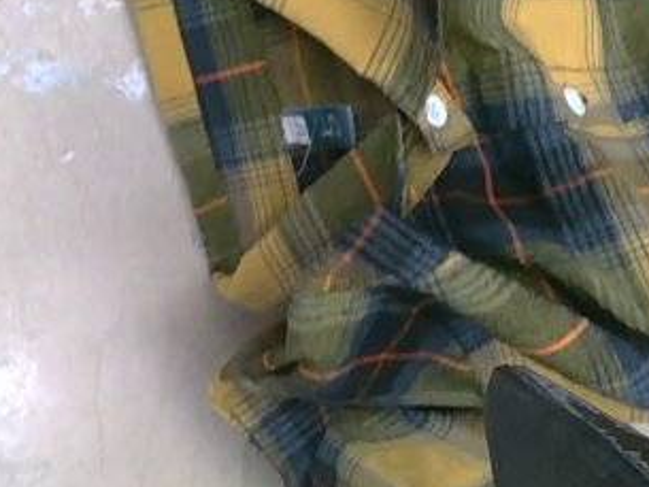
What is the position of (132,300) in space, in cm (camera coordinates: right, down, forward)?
(-7.8, 2.3, 36.8)

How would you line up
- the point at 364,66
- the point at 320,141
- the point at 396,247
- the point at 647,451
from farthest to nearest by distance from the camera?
the point at 320,141, the point at 364,66, the point at 396,247, the point at 647,451

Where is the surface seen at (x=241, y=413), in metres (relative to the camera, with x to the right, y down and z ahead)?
(-0.032, 0.065, 0.349)

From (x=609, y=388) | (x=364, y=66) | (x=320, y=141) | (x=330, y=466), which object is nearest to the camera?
(x=609, y=388)

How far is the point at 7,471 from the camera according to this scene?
1.214 feet

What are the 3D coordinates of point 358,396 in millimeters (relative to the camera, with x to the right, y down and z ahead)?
(11, 53, 319)

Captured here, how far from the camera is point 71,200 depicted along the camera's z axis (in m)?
0.350

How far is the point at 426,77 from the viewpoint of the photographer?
313 millimetres

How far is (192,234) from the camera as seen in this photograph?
36.9 cm

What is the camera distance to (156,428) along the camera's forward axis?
0.386 metres

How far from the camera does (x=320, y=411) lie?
1.207 feet

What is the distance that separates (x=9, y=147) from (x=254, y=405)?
134 millimetres

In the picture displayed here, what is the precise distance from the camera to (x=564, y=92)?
1.141 ft

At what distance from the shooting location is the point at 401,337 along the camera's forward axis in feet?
1.004

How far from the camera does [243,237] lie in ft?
1.197

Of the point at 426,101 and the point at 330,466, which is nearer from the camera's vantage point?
the point at 426,101

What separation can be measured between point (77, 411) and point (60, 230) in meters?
0.077

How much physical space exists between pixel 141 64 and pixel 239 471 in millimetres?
181

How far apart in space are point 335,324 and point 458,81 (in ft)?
0.388

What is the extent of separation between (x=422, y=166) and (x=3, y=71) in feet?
0.519

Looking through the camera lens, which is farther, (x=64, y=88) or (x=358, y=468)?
(x=358, y=468)

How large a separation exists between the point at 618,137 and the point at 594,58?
0.112 feet

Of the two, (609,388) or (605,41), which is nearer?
(609,388)
